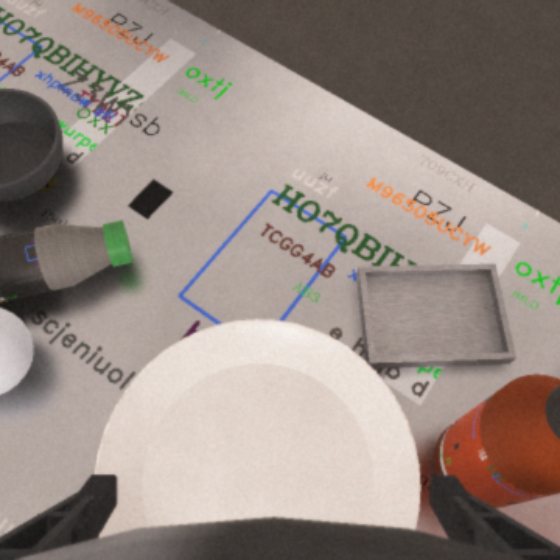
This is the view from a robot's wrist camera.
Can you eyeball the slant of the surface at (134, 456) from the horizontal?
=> Around 33°
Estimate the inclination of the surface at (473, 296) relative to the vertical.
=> Around 90°
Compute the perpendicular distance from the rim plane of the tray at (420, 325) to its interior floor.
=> Around 8 millimeters
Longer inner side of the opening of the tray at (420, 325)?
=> Around 91 millimeters
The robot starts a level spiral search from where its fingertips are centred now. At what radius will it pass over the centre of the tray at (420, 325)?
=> Around 186 millimeters
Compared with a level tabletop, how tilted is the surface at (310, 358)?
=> Around 34°
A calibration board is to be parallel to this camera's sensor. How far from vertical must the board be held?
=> Around 64°
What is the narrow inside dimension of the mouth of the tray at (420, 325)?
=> Around 63 millimeters
